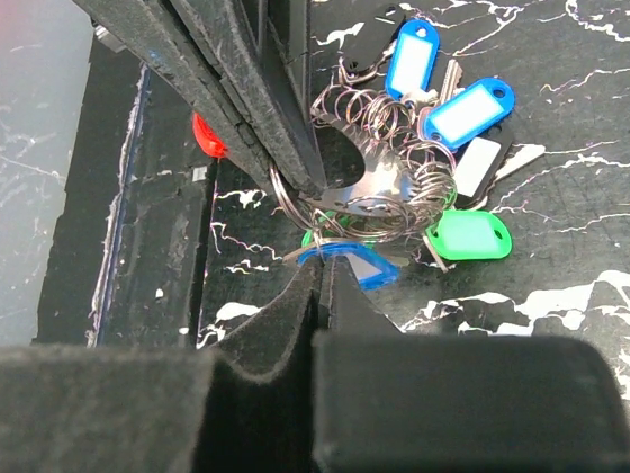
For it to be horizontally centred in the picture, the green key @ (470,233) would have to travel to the left.
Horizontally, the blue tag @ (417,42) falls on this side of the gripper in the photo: right
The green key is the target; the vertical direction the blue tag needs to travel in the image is down.
